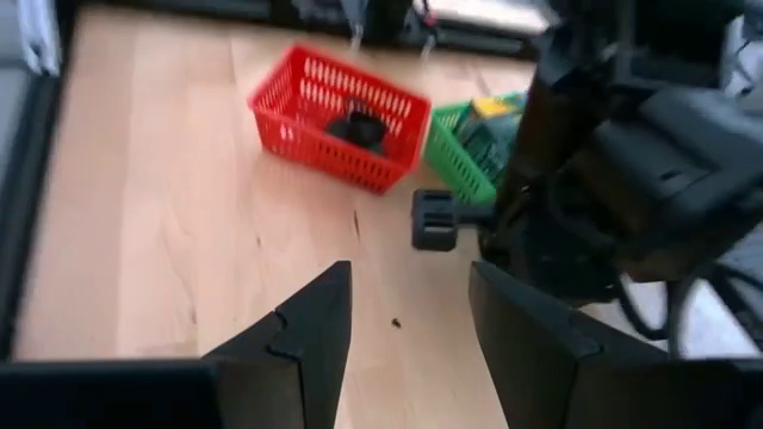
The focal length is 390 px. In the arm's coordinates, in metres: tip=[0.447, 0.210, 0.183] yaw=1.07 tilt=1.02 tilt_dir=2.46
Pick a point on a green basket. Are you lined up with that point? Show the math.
Green basket: at (446, 155)
Spot straight below the gripper: (314, 406)
Offset right in the image: about 0.110 m
Offset up in the image: about 0.238 m
Image right, in the arm's axes = (cos(yaw), sin(yaw)) = (cos(1.07), sin(1.07)) = (0.480, 0.877)
Image up, in the arm's axes = (-sin(yaw), cos(yaw)) = (-0.877, 0.480)
Move = offset right * image right + offset up * image up = 0.110 * (0.480, 0.877) + 0.238 * (-0.877, 0.480) = (-0.156, 0.211) m
Target = tip + move = (0.447, 0.210) + (-0.156, 0.211) = (0.291, 0.421) m
Length of the move = sqrt((-0.156)^2 + 0.211^2) = 0.262 m
Lined up (within 0.02 m)? 0.262 >= 0.02, so no
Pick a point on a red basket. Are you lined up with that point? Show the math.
Red basket: at (303, 95)
Spot straight below the gripper: (314, 406)
Offset right in the image: about -0.044 m
Offset up in the image: about 0.293 m
Image right, in the arm's axes = (cos(yaw), sin(yaw)) = (cos(1.07), sin(1.07)) = (0.480, 0.877)
Image up, in the arm's axes = (-sin(yaw), cos(yaw)) = (-0.877, 0.480)
Move = offset right * image right + offset up * image up = -0.044 * (0.480, 0.877) + 0.293 * (-0.877, 0.480) = (-0.278, 0.102) m
Target = tip + move = (0.447, 0.210) + (-0.278, 0.102) = (0.169, 0.312) m
Length of the move = sqrt((-0.278)^2 + 0.102^2) = 0.296 m
Lined up (within 0.02 m)? 0.296 >= 0.02, so no
